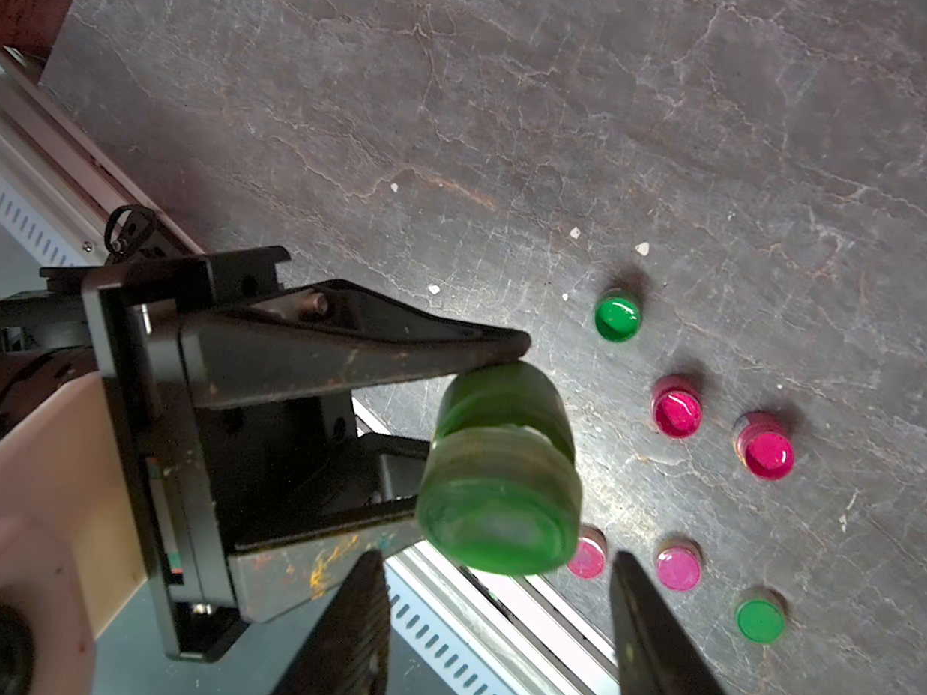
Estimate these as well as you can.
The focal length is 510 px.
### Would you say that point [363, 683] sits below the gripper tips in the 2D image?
yes

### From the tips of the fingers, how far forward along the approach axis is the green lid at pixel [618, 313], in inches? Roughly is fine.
9

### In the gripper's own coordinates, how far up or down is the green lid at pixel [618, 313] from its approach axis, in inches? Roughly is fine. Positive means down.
3

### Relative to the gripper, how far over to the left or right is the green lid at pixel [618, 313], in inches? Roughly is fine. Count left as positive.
-3

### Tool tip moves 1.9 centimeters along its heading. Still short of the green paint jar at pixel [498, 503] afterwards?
no

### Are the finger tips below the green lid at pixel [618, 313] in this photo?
yes

